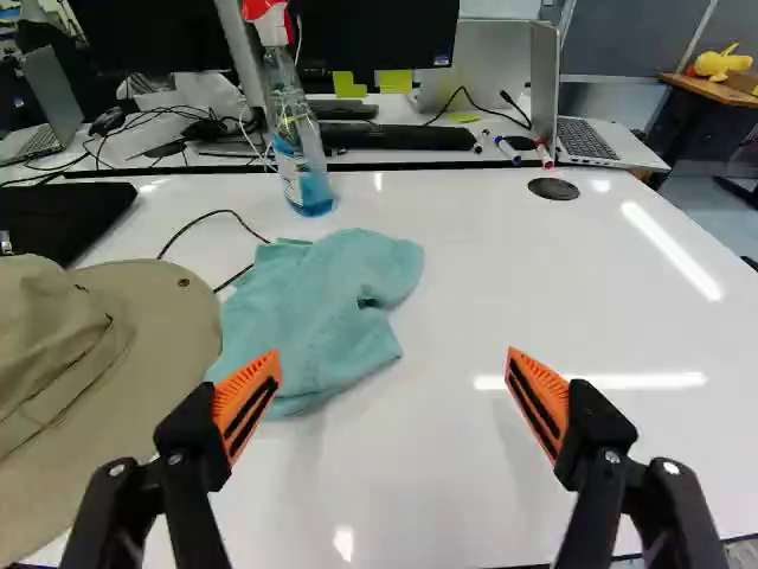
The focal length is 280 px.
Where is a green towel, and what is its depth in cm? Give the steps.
Pixel: (326, 309)
Edge pixels: (223, 302), (400, 345)
Apparent size = sqrt((400 - 223)^2 + (345 - 302)^2) = 182 px
True size: about 19.0 cm
Depth = focal length * true size / apparent size = 280 * 19.0 / 182 = 29.2 cm
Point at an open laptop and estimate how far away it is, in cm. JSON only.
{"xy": [598, 140], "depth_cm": 65.9}
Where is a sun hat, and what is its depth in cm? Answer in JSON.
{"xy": [143, 355], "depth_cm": 25.7}
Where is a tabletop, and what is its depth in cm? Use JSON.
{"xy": [485, 296], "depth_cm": 33.3}
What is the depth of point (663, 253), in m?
0.394
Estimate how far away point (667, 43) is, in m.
1.867
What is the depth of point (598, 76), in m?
2.020
